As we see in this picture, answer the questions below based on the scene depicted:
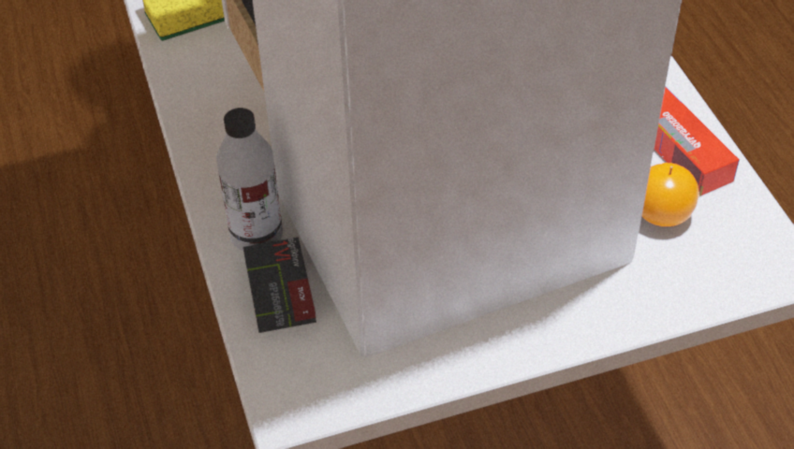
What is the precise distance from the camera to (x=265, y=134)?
4.804 ft

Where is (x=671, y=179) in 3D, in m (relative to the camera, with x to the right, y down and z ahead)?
(0.284, -0.047, 1.319)

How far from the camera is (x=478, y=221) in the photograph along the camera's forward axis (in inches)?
46.14

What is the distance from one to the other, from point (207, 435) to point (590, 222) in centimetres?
87.6

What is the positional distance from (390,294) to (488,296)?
0.388ft

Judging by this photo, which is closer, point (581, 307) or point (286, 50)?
point (286, 50)

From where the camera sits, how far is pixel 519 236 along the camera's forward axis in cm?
121.4

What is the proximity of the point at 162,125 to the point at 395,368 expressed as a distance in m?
0.440

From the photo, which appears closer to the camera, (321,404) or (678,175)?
(321,404)

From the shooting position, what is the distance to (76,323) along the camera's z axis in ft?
6.753

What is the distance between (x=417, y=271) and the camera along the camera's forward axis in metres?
1.187

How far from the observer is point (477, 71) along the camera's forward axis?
1.033 meters

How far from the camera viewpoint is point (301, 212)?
130.7 cm

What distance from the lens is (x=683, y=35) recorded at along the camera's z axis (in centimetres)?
250.7

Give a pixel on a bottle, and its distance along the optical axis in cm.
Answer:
[248, 181], 126.5 cm

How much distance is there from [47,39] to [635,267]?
1588mm

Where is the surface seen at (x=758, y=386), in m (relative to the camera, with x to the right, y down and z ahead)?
(0.553, 0.248, 1.952)

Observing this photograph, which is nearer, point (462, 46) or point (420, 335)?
point (462, 46)
